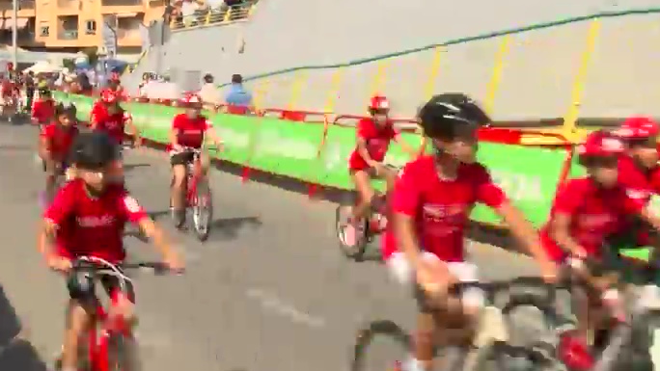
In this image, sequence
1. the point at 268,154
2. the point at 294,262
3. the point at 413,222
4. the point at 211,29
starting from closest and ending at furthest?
the point at 413,222, the point at 294,262, the point at 268,154, the point at 211,29

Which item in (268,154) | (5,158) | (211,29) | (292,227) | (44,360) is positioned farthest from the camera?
(211,29)

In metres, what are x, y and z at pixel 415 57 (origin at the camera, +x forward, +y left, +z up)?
(29.65, -2.30, 3.46)

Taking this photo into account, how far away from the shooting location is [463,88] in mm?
26726

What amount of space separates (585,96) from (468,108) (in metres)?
17.1

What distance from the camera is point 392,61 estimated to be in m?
30.0

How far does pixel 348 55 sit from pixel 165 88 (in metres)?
6.48

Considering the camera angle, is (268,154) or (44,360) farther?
(268,154)

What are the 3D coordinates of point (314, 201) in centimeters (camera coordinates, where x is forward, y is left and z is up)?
(1907, 28, -29)

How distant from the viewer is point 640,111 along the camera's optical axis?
20.3 meters

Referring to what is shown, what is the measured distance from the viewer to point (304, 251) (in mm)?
14130

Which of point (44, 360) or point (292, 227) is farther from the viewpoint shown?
point (292, 227)

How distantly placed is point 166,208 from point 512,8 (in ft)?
50.3

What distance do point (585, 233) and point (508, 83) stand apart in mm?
17998

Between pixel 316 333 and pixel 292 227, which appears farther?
pixel 292 227

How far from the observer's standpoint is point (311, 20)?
40.2 m

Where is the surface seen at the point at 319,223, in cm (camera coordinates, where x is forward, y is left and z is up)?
(1673, 16, -58)

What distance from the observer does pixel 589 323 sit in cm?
626

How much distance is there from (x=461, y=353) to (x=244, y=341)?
4069 millimetres

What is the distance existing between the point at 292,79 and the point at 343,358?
24766 mm

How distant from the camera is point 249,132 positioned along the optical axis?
76.1 feet

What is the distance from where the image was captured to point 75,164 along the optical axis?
620 centimetres

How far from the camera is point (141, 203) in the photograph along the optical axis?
18.1m
